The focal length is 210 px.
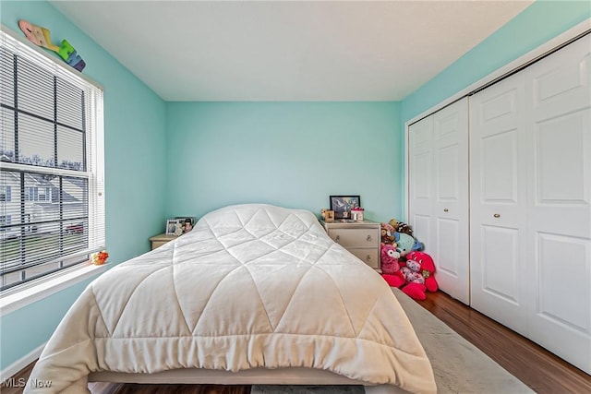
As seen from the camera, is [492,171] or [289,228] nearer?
[492,171]

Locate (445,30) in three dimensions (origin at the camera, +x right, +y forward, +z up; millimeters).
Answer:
(1218, 1725, 1349)

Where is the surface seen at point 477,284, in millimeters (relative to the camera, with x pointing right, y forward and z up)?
(1670, 1945, -803)

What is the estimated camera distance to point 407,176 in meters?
2.93

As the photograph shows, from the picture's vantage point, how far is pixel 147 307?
3.32 ft

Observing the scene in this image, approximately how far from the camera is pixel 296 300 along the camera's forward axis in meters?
1.03

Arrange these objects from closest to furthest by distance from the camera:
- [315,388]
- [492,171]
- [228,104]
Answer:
[315,388] < [492,171] < [228,104]

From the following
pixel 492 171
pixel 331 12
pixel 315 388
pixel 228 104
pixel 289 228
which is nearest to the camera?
pixel 315 388

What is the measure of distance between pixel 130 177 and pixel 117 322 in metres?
1.73

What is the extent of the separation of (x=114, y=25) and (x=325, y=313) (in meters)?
2.51

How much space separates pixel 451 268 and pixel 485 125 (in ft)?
4.66

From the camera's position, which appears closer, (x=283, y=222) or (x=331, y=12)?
(x=331, y=12)

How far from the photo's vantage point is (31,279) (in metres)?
1.42

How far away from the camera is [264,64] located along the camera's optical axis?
212 cm

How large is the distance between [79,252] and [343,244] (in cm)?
254

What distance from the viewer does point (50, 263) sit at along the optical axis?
151 centimetres

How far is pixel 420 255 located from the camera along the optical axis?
2508mm

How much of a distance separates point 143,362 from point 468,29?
121 inches

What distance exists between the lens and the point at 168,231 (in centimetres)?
275

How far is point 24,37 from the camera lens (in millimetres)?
1328

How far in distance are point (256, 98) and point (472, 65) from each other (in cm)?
236

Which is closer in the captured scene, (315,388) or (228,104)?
(315,388)

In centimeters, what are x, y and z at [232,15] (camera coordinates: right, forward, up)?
(-46, 155, 133)
